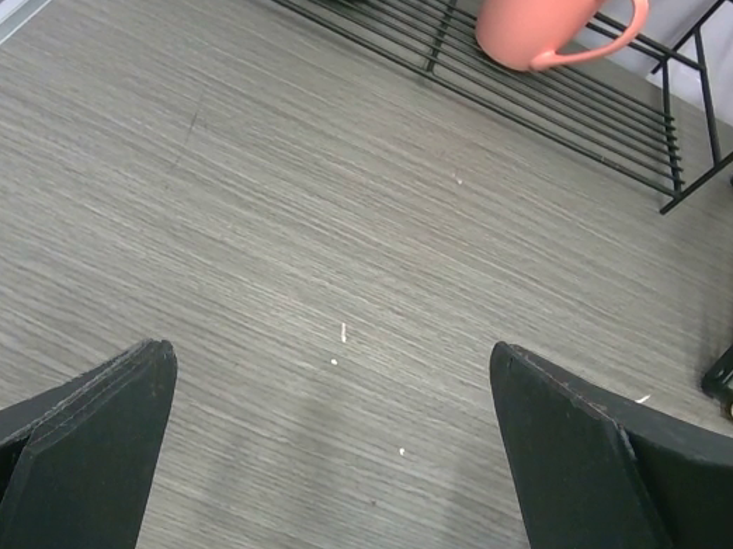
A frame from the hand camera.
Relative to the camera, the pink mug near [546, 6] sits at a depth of 37.4 centimetres.
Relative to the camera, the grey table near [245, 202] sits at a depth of 30.6 centimetres.
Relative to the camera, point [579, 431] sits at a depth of 10.1 centimetres.
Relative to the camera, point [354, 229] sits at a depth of 32.1 centimetres.
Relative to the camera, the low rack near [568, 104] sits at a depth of 43.7 centimetres.
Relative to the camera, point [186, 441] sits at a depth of 23.7 centimetres.
